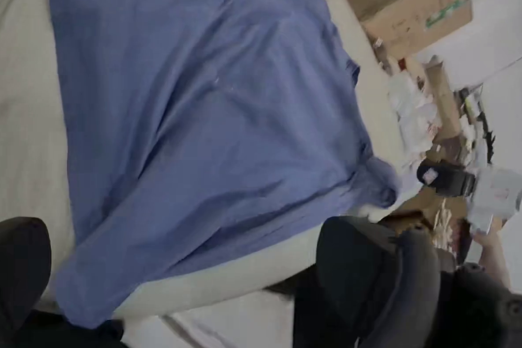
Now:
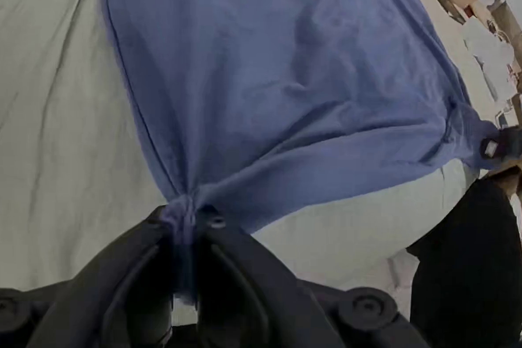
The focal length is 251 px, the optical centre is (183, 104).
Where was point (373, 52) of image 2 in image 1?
[284, 101]
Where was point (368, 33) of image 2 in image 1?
[284, 81]
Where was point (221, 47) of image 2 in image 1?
[131, 81]
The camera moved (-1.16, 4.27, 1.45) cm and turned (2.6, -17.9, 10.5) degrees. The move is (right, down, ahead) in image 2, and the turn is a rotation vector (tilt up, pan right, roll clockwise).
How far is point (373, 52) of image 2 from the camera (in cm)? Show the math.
In image 1: (284, 101)
Lens distortion: too large to triangulate
Depth by eye ≈ 26.4 cm
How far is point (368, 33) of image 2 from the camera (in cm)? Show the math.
In image 1: (284, 81)
Lens distortion: too large to triangulate
Depth by eye ≈ 27.6 cm
